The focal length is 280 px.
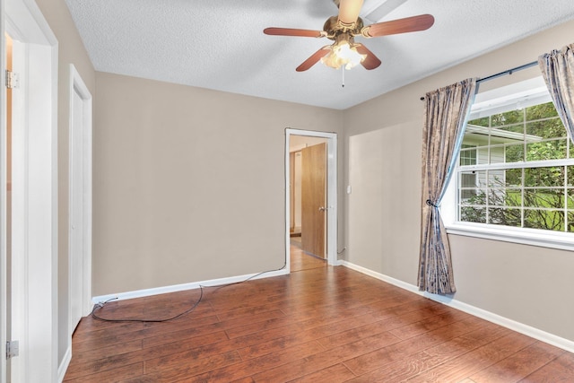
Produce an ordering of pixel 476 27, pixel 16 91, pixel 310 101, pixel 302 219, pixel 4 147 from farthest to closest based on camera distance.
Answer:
1. pixel 302 219
2. pixel 310 101
3. pixel 476 27
4. pixel 16 91
5. pixel 4 147

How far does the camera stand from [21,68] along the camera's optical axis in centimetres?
155

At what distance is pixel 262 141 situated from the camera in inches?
154

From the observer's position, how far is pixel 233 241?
372 centimetres

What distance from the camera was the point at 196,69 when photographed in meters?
2.97

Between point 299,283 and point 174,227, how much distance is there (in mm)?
1746

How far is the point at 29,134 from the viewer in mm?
1558

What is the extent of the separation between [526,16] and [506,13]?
0.20 meters

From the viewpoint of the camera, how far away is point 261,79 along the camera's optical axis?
3.24m

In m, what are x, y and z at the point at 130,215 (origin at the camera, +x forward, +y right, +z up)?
(3.16, -1.79, -0.28)

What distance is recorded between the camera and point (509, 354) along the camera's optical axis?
82.4 inches

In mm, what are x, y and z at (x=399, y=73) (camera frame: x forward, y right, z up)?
(3086, 1256, 1312)

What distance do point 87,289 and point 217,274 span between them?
1384mm

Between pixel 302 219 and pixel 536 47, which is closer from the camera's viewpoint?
pixel 536 47

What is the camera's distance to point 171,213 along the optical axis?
3363 millimetres

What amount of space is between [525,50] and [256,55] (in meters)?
2.35

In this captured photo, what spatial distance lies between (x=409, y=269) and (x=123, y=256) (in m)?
3.37

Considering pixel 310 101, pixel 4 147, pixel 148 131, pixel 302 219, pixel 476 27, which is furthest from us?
pixel 302 219

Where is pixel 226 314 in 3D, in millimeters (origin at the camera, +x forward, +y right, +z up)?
(2771, -607, -1232)

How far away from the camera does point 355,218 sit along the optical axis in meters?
4.26

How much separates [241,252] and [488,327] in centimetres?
278

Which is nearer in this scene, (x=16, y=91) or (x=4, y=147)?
(x=4, y=147)

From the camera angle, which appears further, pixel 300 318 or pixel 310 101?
pixel 310 101
